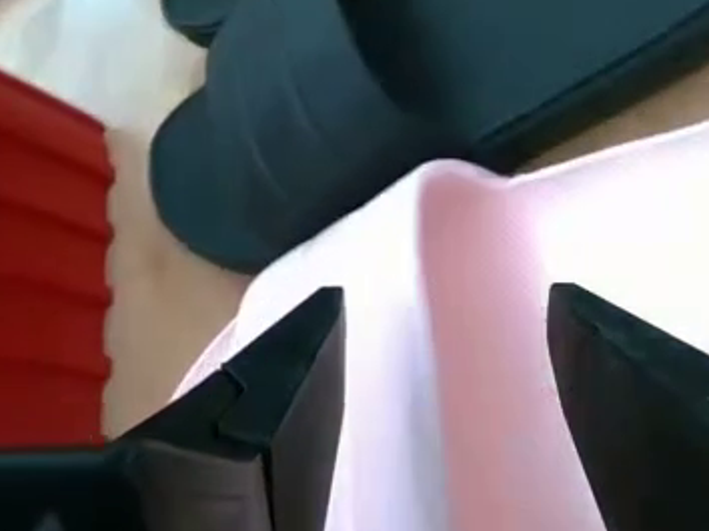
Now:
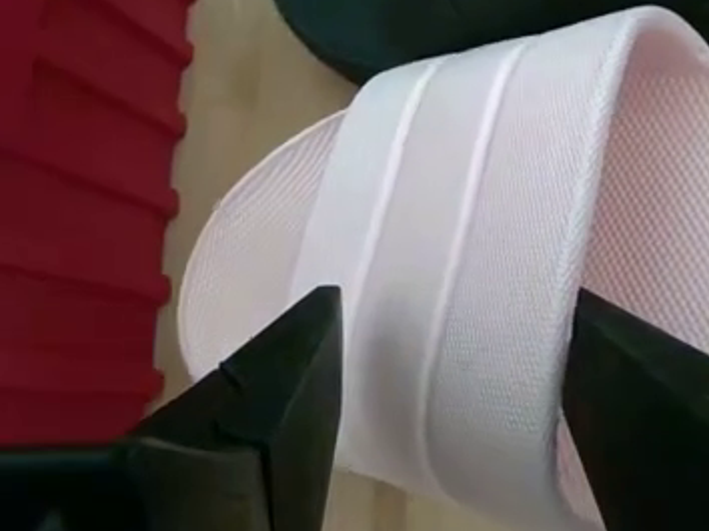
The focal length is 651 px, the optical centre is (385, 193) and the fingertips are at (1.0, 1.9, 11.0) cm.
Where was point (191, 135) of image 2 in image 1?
[117, 303]
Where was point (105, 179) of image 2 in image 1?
[38, 357]
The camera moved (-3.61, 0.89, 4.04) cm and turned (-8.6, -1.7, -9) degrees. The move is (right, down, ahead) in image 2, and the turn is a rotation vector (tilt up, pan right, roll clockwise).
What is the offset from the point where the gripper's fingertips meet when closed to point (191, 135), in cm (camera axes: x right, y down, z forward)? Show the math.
In image 1: (117, 303)
Lens distortion: small
Corrected for the turn = (117, 303) rotated by (8.6, 1.7, 9) degrees = (136, 163)
Parallax in x = 136 - 191 = -55 px
Pixels from centre = 136 - 385 = -249 px
Depth = (focal length · move right - pixels from centre · move ahead) / parallax = (651 · (-3.61) - (-249) · 4.04) / (-55) = (-2350.11 - (-1005.96)) / (-55) = -1344.15 / (-55) = 24.4 cm
Right of the camera = (x - centre x) · depth / focal length = (191 - 385) · 24.4 / 651 = -7.3 cm
Down from the camera = (y - centre y) · depth / focal length = (135 - 193) · 24.4 / 651 = -2.2 cm
Offset = (right, down, depth) - fingertips = (-7.3, -2.2, 24.4) - (1.0, 1.9, 11.0) = (-8.3, -4.1, 13.4) cm
If I closed now, would that point be between the fingertips? no
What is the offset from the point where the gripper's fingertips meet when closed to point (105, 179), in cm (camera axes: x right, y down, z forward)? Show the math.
In image 1: (38, 357)
Lens distortion: small
Corrected for the turn = (38, 357) rotated by (8.6, 1.7, 9) degrees = (56, 203)
Parallax in x = 56 - 105 = -49 px
Pixels from centre = 56 - 385 = -329 px
Depth = (focal length · move right - pixels from centre · move ahead) / parallax = (651 · (-3.61) - (-329) · 4.04) / (-49) = (-2350.11 - (-1329.16)) / (-49) = -1020.95 / (-49) = 20.8 cm
Right of the camera = (x - centre x) · depth / focal length = (105 - 385) · 20.8 / 651 = -8.9 cm
Down from the camera = (y - centre y) · depth / focal length = (179 - 193) · 20.8 / 651 = -0.4 cm
Offset = (right, down, depth) - fingertips = (-8.9, -0.4, 20.8) - (1.0, 1.9, 11.0) = (-9.9, -2.3, 9.8) cm
If I closed now, would that point be between the fingertips? no
